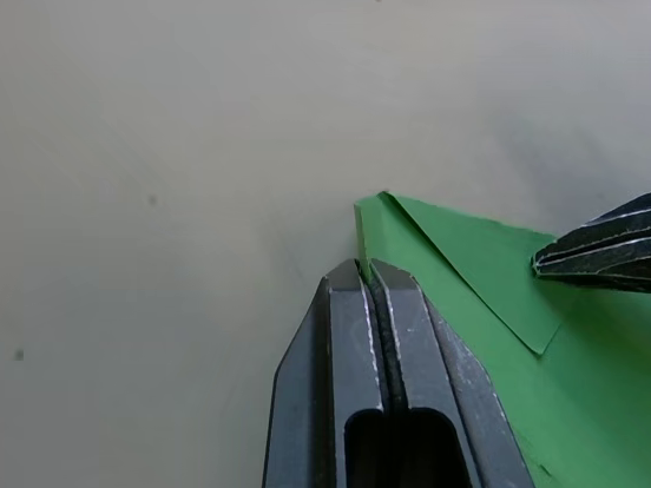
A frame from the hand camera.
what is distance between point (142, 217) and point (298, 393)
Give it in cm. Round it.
~8 cm.
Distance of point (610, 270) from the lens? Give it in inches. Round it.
~5 in.
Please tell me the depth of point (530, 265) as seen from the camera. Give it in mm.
~137 mm.
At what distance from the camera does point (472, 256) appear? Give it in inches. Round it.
~5 in.
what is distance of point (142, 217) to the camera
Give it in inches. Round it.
~5 in.
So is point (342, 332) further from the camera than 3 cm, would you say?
Yes.
